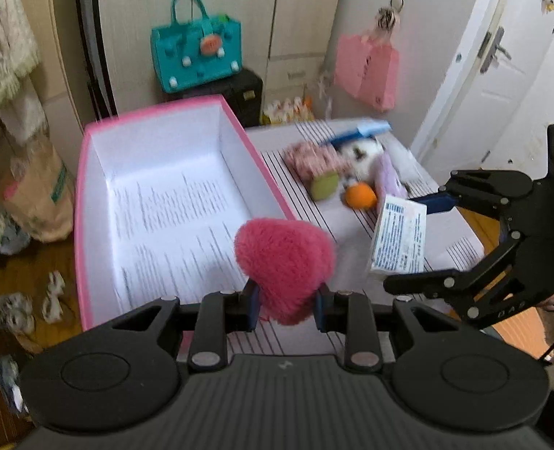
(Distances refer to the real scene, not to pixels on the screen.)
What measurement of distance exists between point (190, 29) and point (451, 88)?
0.949m

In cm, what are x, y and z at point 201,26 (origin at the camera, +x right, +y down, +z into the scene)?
(-24.3, -62.2, 66.1)

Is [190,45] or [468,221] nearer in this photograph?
[190,45]

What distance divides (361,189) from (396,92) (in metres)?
0.821

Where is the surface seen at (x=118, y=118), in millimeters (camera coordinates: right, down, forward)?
(-222, -146, 310)

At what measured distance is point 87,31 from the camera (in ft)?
2.225

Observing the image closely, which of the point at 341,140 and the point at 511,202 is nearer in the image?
the point at 511,202

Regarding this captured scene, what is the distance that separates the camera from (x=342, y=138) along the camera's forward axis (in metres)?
0.418

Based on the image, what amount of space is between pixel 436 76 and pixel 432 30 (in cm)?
18.4

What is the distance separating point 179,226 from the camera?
13.78 inches

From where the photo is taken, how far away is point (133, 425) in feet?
0.122

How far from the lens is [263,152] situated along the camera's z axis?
461 mm

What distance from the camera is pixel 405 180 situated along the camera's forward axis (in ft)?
1.508

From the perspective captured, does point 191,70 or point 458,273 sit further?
point 191,70

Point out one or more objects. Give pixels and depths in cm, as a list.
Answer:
- pack (399,237): 19.2 cm
- orange ball (361,197): 38.8 cm
- floral pouch (309,161): 39.1 cm
- fluffy pink heart plush (284,264): 12.7 cm
- white plush (361,153): 40.3 cm
- open pink box (81,211): 22.5 cm

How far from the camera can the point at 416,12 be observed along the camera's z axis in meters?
0.677

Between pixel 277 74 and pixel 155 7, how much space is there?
2.255 feet

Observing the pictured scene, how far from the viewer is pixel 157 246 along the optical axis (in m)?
0.327
